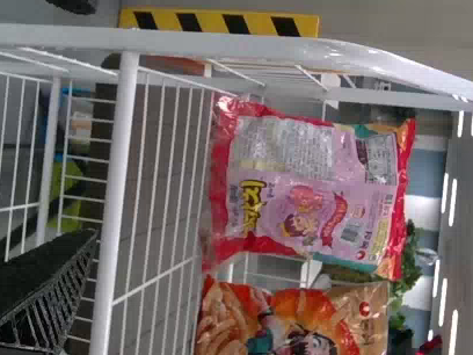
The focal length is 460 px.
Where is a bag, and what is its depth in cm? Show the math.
Location: (307, 188)
Opposite edges: (212, 182), (402, 198)
Apparent span = √((402 − 212)² + (198 − 182)²) = 191 px
Actual span ≈ 20.0 cm
Depth = focal length × actual span ÷ apparent span = 460 × 20.0 ÷ 191 = 48.2 cm
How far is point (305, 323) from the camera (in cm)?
47.4
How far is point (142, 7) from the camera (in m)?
1.739
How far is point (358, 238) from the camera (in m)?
0.464
